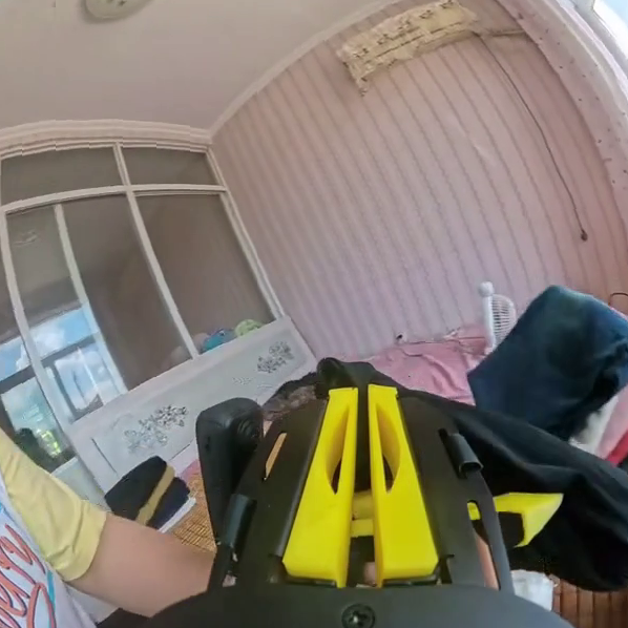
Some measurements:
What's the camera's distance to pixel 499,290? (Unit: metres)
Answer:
1.823m.
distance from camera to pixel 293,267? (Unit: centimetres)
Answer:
272.3cm.
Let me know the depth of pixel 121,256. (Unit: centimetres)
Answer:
200.4cm.
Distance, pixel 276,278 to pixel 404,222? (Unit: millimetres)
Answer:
1301mm.
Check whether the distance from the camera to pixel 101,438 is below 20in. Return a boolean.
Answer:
False
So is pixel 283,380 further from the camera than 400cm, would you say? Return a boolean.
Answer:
False
